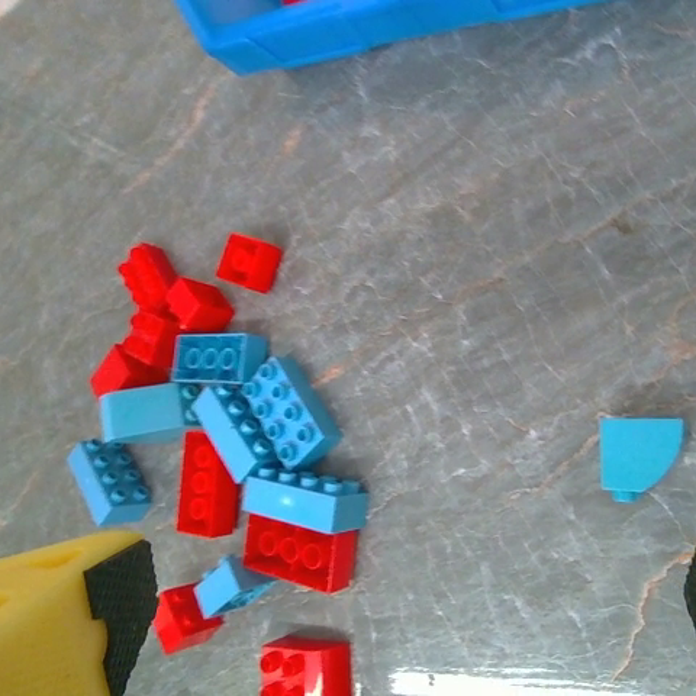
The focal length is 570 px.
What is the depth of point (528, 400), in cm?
28.1
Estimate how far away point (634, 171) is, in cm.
27.2
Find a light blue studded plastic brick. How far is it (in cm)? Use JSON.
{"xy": [322, 503], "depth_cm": 29.4}
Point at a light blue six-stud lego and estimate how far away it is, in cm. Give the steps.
Position in the image: (300, 428)
Opposite edges: (259, 367), (318, 458)
Apparent span = √((318 − 259)² + (458 − 367)²) = 108 px
Actual span ≈ 6.6 cm
Depth = focal length × actual span ÷ apparent span = 570 × 6.6 ÷ 108 = 34.8 cm
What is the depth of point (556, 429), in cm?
27.2
